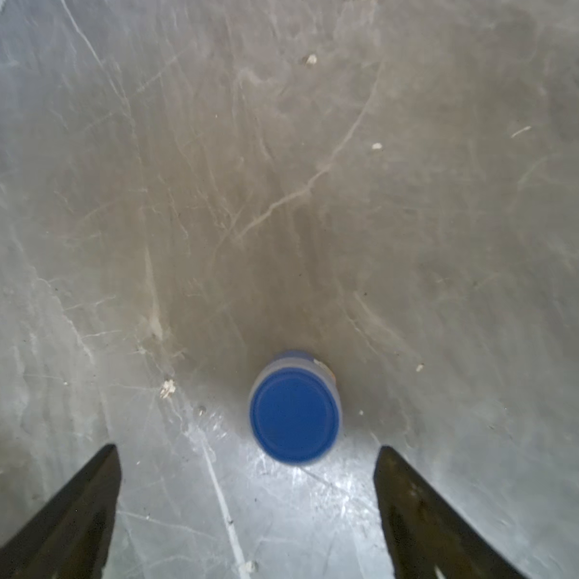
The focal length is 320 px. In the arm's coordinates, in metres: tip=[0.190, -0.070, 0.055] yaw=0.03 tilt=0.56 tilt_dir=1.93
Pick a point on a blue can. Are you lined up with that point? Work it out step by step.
Blue can: at (295, 406)
Going straight down, the gripper lands at: (254, 434)
Offset right in the image ~ 0.014 m
Offset up in the image ~ 0.011 m
Image right, in the arm's axes = (cos(yaw), sin(yaw)) = (cos(0.03), sin(0.03)) = (1.000, 0.030)
Image up, in the arm's axes = (-sin(yaw), cos(yaw)) = (-0.030, 1.000)
Move = offset right * image right + offset up * image up = 0.014 * (1.000, 0.030) + 0.011 * (-0.030, 1.000) = (0.014, 0.011) m
Target = tip + move = (0.190, -0.070) + (0.014, 0.011) = (0.204, -0.059) m
Distance to move = sqrt(0.014**2 + 0.011**2) = 0.018 m
Lined up (within 0.02 m)? 0.018 < 0.02, so yes
